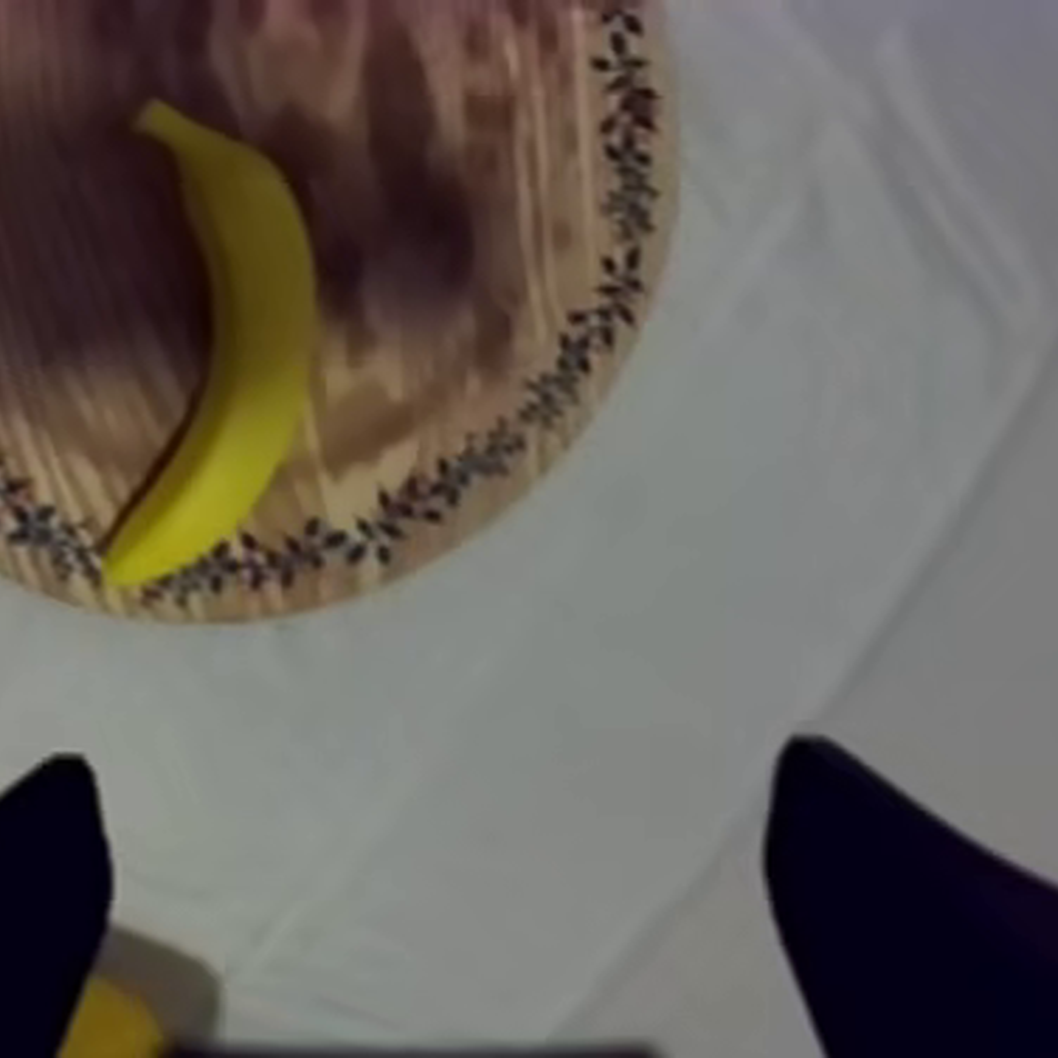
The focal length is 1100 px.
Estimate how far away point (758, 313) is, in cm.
42.5
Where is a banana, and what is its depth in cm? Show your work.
Location: (189, 513)
Edges: (203, 553), (233, 141)
Apparent span = √((233 − 203)² + (553 − 141)²) = 413 px
True span ≈ 12.5 cm
Depth = focal length × true span / apparent span = 1100 × 12.5 / 413 = 33.3 cm
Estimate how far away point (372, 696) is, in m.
0.42
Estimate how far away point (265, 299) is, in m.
0.31
